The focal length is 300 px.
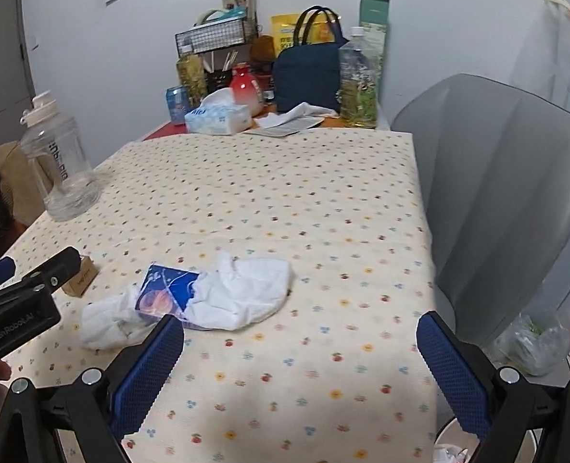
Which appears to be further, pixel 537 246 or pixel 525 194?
pixel 525 194

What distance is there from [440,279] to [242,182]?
1.625 feet

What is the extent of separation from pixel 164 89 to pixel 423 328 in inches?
49.31

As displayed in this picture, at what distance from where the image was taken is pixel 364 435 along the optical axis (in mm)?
159

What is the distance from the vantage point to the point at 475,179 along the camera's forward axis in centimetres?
49.8

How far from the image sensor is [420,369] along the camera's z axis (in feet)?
0.63

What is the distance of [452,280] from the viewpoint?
1.860 feet

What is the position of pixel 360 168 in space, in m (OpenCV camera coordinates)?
(0.119, -0.100, 0.452)

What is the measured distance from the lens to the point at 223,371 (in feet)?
0.69

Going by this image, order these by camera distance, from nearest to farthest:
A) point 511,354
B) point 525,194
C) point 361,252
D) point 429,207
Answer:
1. point 361,252
2. point 525,194
3. point 429,207
4. point 511,354

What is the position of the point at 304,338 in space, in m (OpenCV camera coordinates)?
(0.016, 0.087, 0.230)

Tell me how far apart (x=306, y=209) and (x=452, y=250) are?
0.40 m

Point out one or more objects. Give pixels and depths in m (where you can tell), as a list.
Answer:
- grey chair (495,189): 0.445 m
- small brown box (79,275)
- blue packet (166,294): 0.244 m

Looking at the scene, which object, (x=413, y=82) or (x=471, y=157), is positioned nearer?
(x=471, y=157)

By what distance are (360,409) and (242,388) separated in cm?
8.8

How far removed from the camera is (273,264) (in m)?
0.27

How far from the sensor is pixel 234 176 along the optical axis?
0.47 metres

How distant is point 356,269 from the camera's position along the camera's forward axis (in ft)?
0.93
